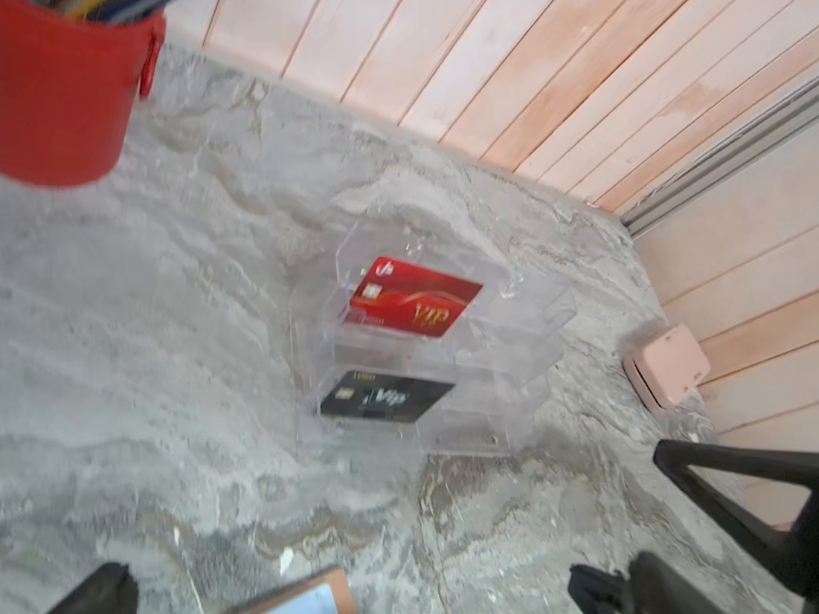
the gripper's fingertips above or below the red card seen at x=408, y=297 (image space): below
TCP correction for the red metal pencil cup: 6 inches to the left, 3 inches up
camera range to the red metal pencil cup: 9 inches
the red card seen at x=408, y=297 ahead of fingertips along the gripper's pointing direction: 9 inches
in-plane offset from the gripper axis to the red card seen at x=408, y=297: 1 inch to the right, 2 inches down
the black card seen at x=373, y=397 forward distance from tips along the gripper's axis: 8 inches
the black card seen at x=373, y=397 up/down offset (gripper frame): 4 inches down
